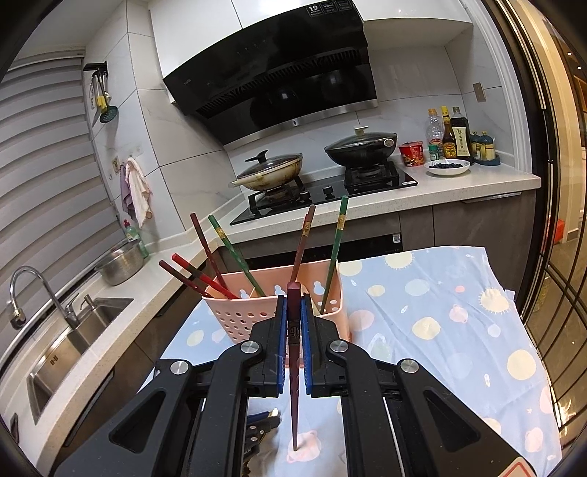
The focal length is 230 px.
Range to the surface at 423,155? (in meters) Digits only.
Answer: 0.955
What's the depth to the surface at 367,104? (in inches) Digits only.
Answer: 36.8
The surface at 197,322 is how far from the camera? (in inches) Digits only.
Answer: 19.0
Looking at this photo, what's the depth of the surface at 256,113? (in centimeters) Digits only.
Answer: 102.0
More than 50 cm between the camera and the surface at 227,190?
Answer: Yes.
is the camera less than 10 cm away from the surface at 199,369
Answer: Yes.
